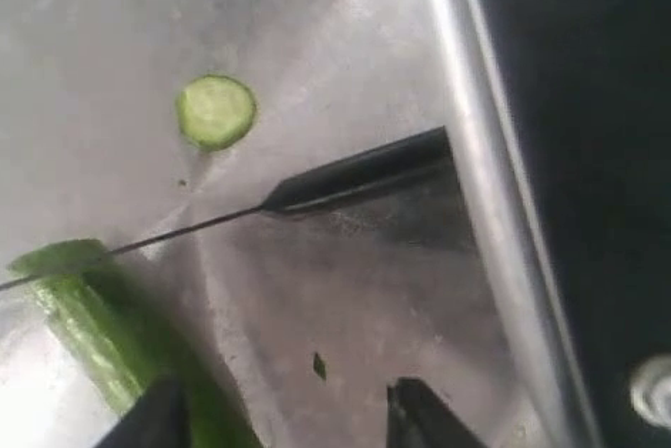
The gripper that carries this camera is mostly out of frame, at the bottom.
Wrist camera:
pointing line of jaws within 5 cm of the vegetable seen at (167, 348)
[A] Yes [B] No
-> [A] Yes
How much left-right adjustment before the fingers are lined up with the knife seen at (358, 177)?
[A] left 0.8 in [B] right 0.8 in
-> [B] right 0.8 in
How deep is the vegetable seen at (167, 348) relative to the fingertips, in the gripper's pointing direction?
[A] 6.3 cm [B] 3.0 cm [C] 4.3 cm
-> [A] 6.3 cm
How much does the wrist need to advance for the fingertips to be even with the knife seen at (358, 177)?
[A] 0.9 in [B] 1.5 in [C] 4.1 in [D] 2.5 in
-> [C] 4.1 in
